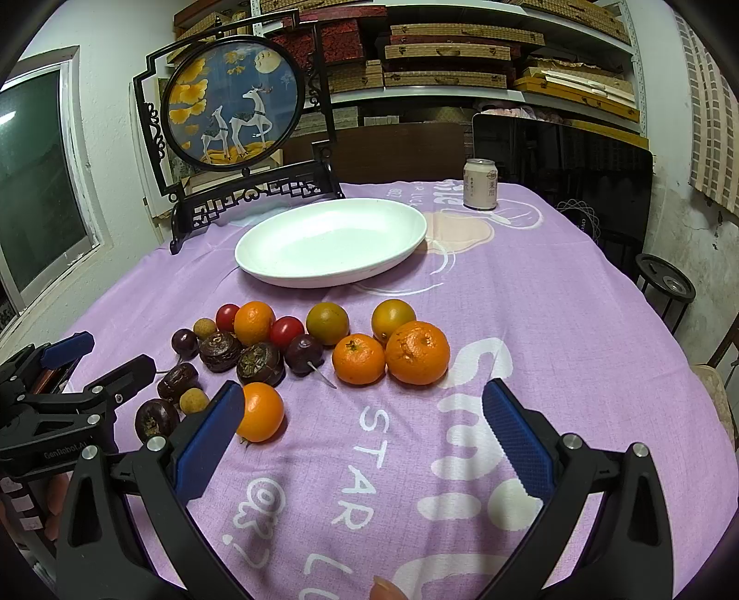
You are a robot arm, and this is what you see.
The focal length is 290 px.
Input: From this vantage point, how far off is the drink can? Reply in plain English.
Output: 432 mm from the camera.
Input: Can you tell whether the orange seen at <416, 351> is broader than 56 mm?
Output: no
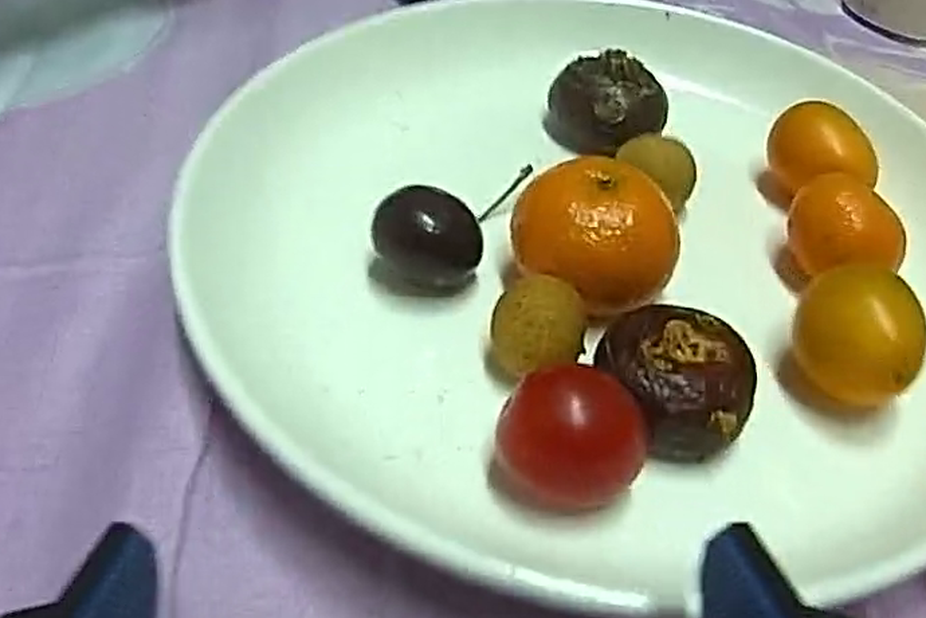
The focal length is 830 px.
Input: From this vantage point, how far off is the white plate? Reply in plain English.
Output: 204 mm from the camera.
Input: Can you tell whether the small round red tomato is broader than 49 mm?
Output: no
